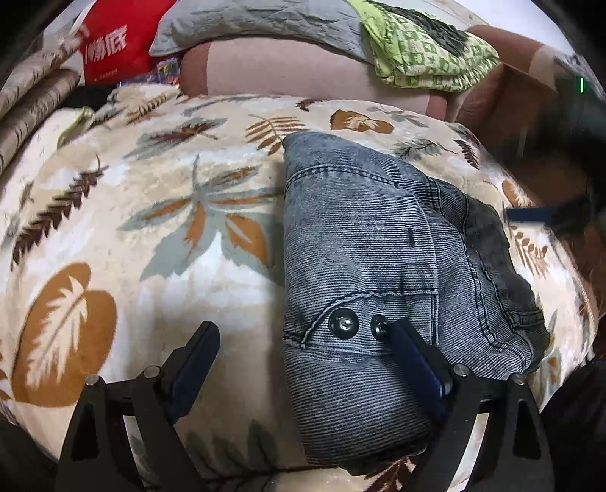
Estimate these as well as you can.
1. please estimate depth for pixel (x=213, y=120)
0.309 m
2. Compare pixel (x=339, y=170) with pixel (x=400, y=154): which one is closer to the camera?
Pixel (x=339, y=170)
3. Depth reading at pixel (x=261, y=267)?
0.155 m
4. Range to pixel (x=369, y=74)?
0.447 m
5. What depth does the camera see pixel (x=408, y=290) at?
0.110 m
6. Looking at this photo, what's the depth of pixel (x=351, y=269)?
0.109 m
